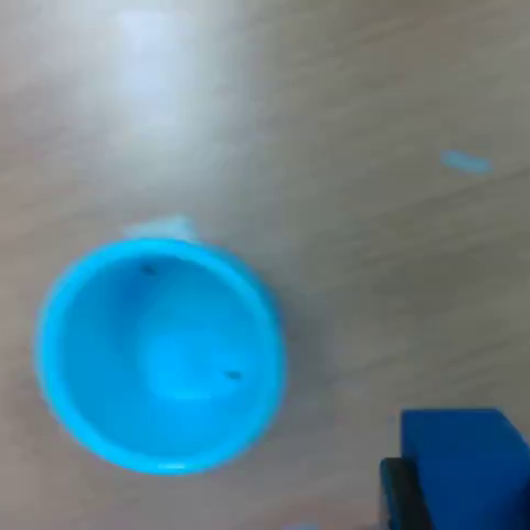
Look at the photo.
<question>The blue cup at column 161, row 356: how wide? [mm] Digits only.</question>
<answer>101</answer>
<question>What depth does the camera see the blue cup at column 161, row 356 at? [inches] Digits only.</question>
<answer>13.7</answer>
